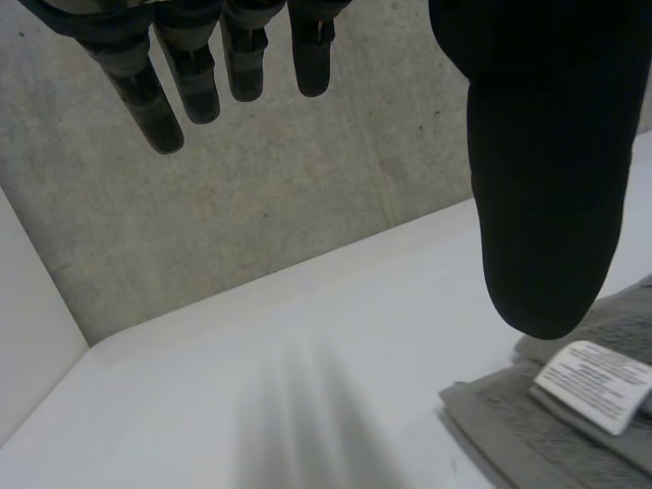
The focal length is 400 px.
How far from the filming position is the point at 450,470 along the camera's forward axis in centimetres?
21.4

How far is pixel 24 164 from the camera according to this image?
60.8 cm

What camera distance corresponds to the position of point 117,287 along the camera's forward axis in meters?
0.671

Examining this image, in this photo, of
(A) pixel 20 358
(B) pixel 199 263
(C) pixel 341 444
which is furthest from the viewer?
(B) pixel 199 263

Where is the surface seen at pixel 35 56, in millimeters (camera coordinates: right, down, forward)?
(-427, -280, 580)

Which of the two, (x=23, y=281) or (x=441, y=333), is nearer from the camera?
(x=441, y=333)

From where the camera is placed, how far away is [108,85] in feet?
1.981

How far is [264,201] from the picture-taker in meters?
0.680

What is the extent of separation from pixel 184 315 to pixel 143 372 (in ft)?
0.527

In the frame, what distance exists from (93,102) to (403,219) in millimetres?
540

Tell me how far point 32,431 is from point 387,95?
26.75 inches

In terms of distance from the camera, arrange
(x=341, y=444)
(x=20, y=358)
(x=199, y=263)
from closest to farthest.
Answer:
1. (x=341, y=444)
2. (x=20, y=358)
3. (x=199, y=263)

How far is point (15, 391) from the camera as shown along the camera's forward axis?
0.485m

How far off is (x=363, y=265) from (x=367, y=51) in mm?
358

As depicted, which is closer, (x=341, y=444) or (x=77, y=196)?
(x=341, y=444)

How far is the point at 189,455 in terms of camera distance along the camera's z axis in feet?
1.002

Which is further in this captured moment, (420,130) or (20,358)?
(420,130)

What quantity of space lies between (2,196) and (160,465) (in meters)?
0.526

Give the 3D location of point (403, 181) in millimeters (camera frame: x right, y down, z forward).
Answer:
(138, -118, 715)

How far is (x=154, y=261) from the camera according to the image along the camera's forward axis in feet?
2.202

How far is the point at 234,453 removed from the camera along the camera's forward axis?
0.289 metres

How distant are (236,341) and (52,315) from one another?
337mm

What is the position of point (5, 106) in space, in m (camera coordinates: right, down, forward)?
(-0.476, -0.210, 0.587)
